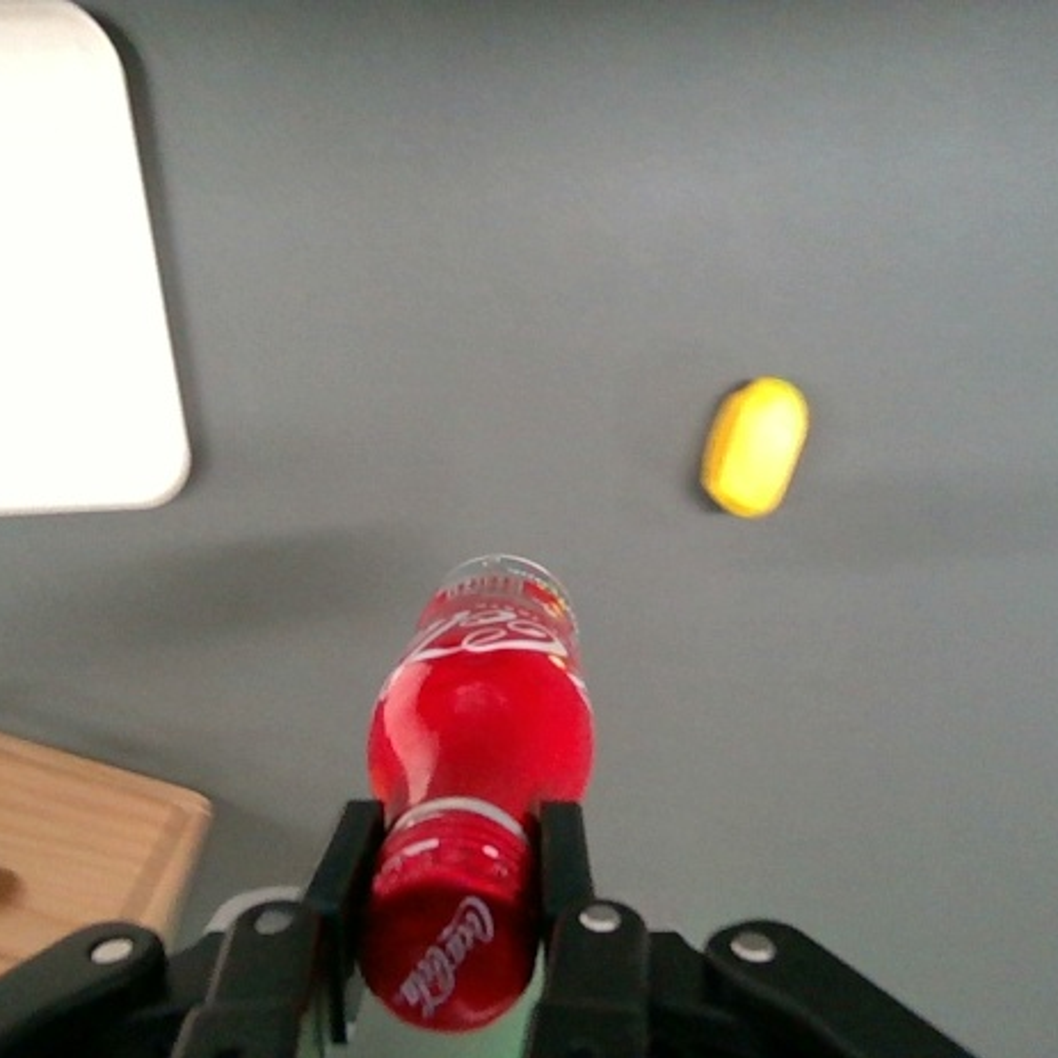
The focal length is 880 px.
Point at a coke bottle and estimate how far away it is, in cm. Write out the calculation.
Location: (478, 727)
Edge pixels: (373, 790), (581, 799)
Span in pixels = √((581 - 373)² + (799 - 790)²) = 208 px
True span ≈ 4.3 cm
Distance from the camera = focal length · true span / span in pixels = 880 · 4.3 / 208 = 18.2 cm
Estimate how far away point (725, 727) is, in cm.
62.0
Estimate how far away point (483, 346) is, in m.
0.52
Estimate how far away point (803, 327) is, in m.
0.52
